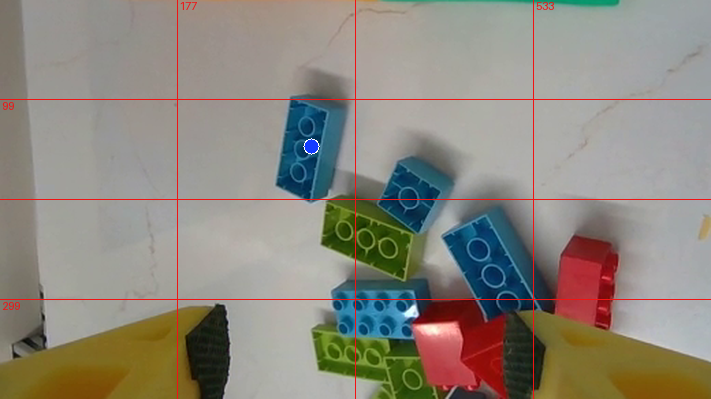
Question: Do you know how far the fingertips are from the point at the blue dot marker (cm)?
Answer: 25.3

